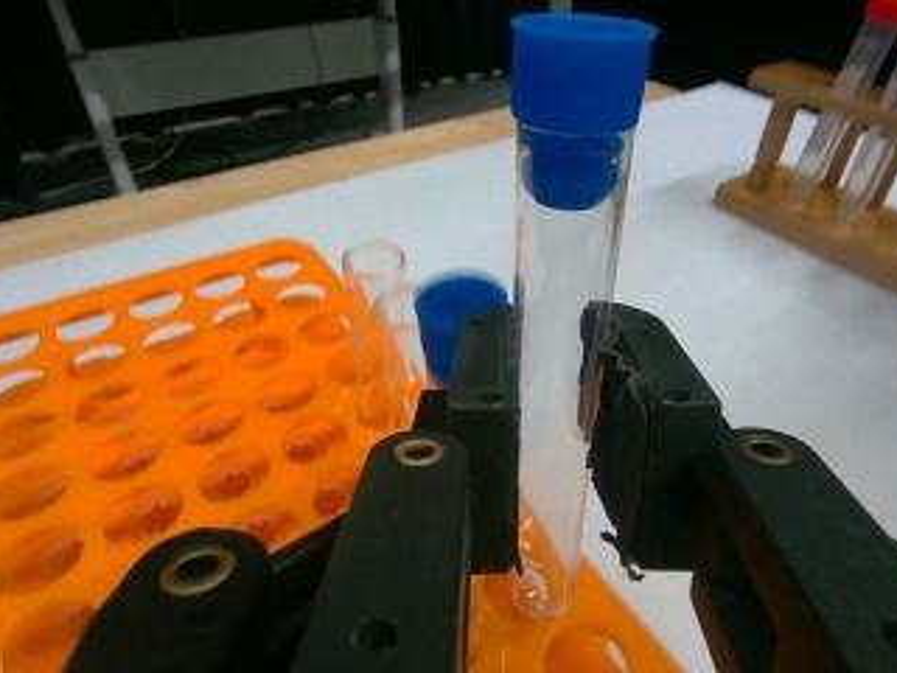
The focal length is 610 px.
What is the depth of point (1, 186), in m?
1.363
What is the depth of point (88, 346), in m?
0.198
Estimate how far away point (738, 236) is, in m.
0.366
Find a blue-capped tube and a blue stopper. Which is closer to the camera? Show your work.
Blue-capped tube: at (584, 51), depth ≈ 5.7 cm
Blue stopper: at (455, 295), depth ≈ 9.4 cm
Comparison: 5.7 < 9.4
Answer: blue-capped tube
